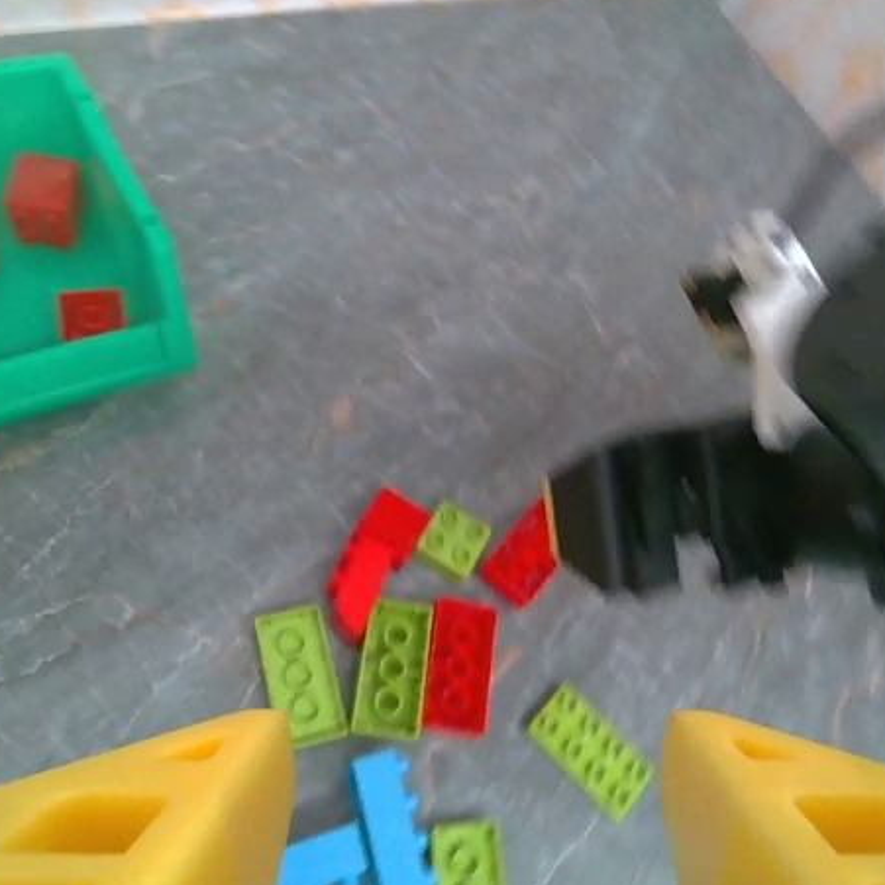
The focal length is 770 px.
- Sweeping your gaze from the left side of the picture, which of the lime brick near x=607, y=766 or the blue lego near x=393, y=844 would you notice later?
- the lime brick
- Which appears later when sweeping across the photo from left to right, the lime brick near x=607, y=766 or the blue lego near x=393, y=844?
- the lime brick
